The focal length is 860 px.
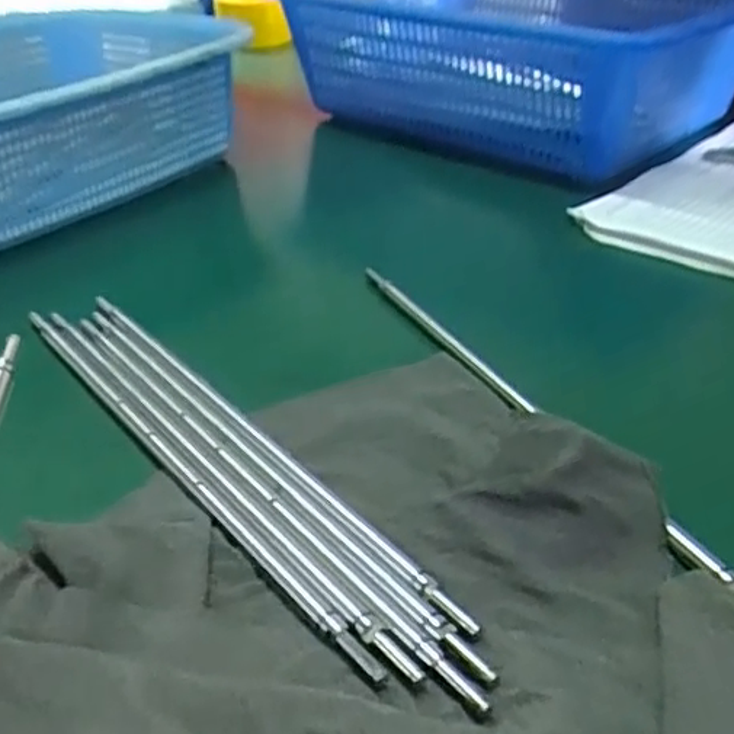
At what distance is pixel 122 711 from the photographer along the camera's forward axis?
23.5 centimetres

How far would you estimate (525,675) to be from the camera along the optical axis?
9.87 inches

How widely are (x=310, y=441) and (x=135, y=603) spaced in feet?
0.334

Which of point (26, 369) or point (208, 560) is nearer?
point (208, 560)

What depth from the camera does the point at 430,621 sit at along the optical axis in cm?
26.2

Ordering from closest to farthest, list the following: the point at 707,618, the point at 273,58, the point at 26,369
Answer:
the point at 707,618 < the point at 26,369 < the point at 273,58

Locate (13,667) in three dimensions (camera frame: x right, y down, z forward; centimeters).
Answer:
(-10.0, 8.5, 24.8)

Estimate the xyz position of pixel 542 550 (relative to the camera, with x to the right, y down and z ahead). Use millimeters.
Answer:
(58, 61, 286)

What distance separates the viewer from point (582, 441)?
0.296 meters

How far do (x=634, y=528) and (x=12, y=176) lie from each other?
15.00 inches

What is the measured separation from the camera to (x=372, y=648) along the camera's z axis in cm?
25.8

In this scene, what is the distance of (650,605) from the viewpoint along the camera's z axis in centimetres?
27.0

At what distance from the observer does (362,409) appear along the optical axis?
36.2 cm

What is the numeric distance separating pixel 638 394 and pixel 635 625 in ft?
1.154

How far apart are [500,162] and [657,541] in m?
0.368

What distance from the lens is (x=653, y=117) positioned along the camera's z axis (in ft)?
1.855

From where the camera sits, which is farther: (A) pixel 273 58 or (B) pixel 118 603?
(A) pixel 273 58

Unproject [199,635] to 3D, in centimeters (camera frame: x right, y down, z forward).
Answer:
(-5.0, 8.1, 26.4)

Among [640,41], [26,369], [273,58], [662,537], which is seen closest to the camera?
[662,537]

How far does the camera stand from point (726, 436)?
0.611 meters

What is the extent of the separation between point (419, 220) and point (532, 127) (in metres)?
0.102

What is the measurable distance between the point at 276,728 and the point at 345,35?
1.723 feet

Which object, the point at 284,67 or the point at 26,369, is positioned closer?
the point at 26,369
